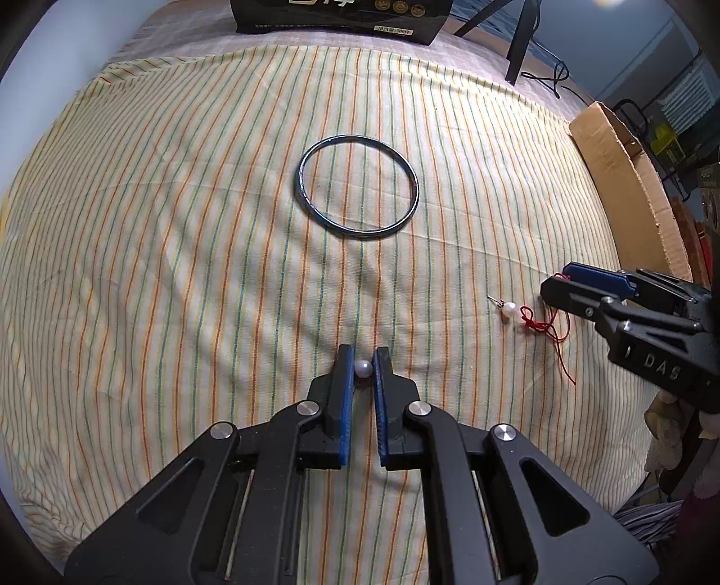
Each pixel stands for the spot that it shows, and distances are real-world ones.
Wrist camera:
How long would a straight line from the spot at pixel 332,81 to the spot at pixel 204,85 be? -> They're about 101 millimetres apart.
Let me know whether the spot at pixel 362,81 is farther from the camera than 100 millimetres. Reply YES or NO. -> YES
What distance separates the spot at pixel 332,81 from the camera? -> That's 169 millimetres.
